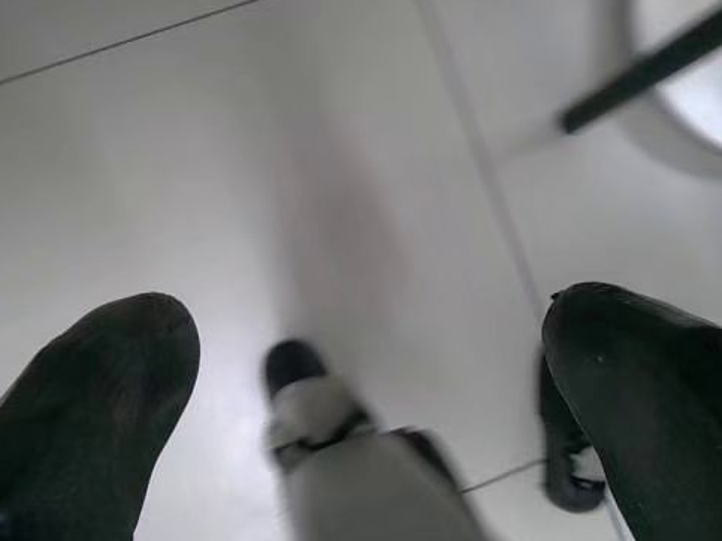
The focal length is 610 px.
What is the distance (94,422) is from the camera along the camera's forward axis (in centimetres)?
6.7

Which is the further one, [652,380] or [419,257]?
[419,257]

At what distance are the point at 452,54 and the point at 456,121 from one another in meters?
0.075

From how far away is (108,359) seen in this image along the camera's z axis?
0.240 feet

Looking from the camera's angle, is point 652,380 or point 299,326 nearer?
point 652,380

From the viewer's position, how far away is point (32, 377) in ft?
0.227

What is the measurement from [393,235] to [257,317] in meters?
0.165

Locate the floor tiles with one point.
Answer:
(214, 162)

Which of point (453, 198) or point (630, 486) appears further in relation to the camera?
point (453, 198)

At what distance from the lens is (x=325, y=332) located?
0.631 metres

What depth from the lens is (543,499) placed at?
2.203 ft

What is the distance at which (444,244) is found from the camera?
0.653m

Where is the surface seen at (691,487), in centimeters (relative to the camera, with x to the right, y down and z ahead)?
(3.7, 2.4, 6.9)

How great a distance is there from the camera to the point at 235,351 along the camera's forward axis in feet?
2.028

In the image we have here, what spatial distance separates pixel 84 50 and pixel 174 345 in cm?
64.2

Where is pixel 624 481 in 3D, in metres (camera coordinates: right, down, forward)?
(0.036, 0.029, 0.085)

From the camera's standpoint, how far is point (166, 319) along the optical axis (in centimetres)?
9.2

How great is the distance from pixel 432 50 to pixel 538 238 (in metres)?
0.233
